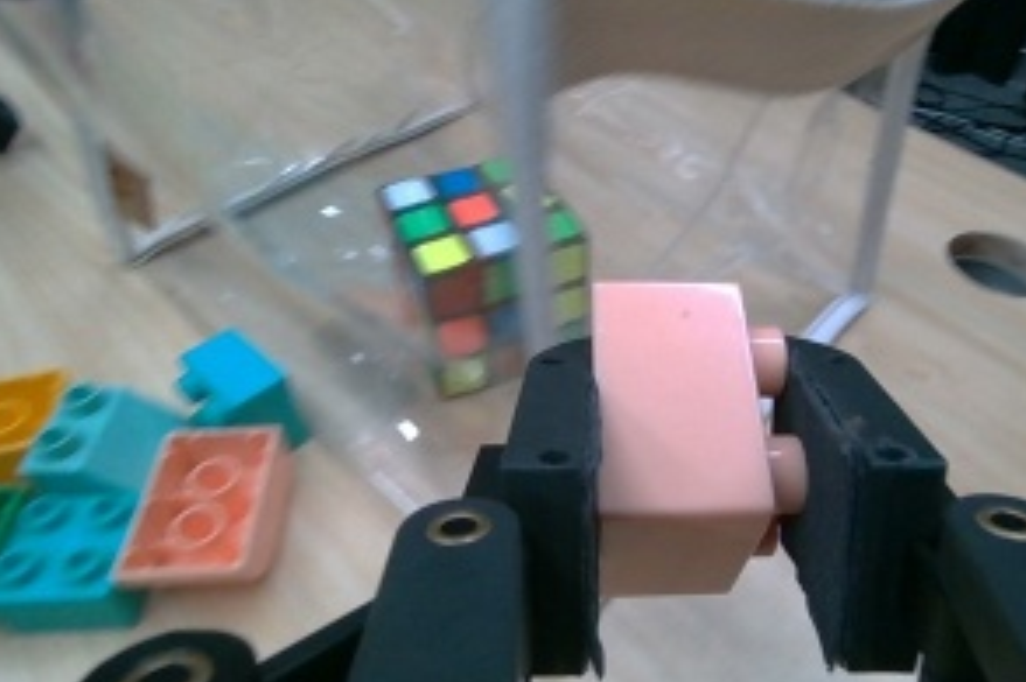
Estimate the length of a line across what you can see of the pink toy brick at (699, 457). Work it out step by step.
Physical span ≈ 4.2 cm
Opposite edges: (694, 285), (704, 593)
Apparent span = sqrt((704 - 694)^2 + (593 - 285)^2) = 308 px
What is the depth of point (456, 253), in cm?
23.9
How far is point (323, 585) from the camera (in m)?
0.218
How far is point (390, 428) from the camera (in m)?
0.261
